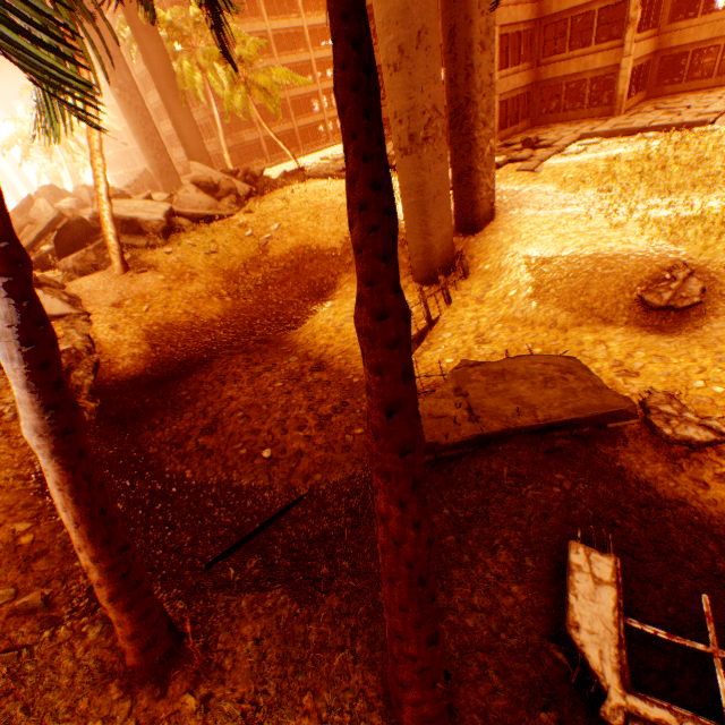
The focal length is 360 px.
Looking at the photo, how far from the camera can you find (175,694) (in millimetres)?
3672

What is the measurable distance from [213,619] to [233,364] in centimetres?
788

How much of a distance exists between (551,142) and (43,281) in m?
23.4

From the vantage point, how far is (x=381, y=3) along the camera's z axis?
29.9 ft

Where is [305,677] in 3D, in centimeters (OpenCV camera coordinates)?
(-57, 315, 362)

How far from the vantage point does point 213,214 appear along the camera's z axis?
16156 millimetres

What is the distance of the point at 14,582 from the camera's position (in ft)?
16.6

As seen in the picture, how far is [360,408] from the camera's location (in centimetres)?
861

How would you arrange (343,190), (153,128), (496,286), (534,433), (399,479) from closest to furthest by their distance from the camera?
1. (399,479)
2. (534,433)
3. (496,286)
4. (343,190)
5. (153,128)

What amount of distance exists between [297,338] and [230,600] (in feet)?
29.0

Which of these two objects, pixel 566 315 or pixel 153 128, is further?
pixel 153 128

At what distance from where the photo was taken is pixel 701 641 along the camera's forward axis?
3.76 metres

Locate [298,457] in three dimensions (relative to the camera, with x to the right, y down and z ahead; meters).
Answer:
(-1.32, 1.95, 7.49)

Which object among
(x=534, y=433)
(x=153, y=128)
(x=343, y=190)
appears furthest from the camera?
(x=153, y=128)

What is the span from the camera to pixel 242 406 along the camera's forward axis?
373 inches

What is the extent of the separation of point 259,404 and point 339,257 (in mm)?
8347

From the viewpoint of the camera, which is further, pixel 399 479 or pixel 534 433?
pixel 534 433

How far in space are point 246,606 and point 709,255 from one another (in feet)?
39.5

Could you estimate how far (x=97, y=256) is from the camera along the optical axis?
45.6ft

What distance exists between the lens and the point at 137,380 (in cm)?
1046

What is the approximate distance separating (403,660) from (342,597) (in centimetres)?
182

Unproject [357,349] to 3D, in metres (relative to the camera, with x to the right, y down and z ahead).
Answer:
(-0.16, -0.40, 11.22)

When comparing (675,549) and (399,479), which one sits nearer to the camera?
(399,479)
